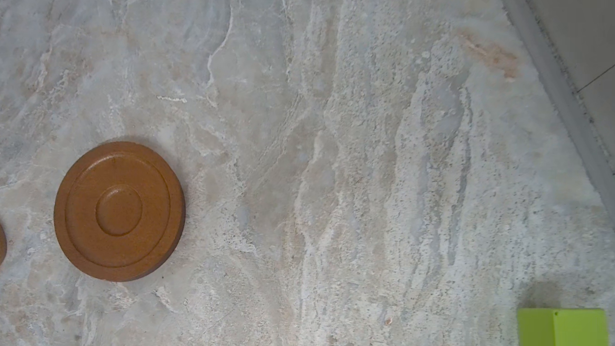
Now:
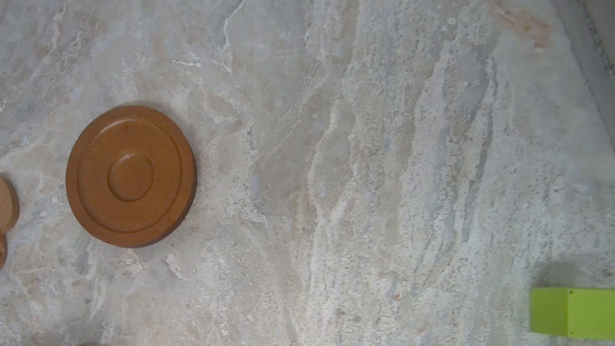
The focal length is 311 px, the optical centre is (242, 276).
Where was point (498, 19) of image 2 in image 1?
[468, 52]
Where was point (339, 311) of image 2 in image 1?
[331, 338]
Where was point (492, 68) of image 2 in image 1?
[466, 97]
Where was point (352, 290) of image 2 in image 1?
[343, 317]
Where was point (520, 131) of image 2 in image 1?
[497, 156]
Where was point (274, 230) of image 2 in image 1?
[264, 259]
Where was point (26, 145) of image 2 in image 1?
[13, 182]
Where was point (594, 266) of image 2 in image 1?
[576, 284]
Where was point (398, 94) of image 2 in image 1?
[379, 124]
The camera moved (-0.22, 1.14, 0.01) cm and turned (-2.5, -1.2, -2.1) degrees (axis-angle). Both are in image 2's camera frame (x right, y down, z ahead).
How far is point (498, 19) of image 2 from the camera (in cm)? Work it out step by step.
In image 1: (468, 52)
Lens distortion: small, but non-square pixels can throw off triangulation
Estimated depth ≈ 23.8 cm
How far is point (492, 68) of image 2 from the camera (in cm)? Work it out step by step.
In image 1: (466, 97)
Lens distortion: small, but non-square pixels can throw off triangulation
Estimated depth ≈ 23.6 cm
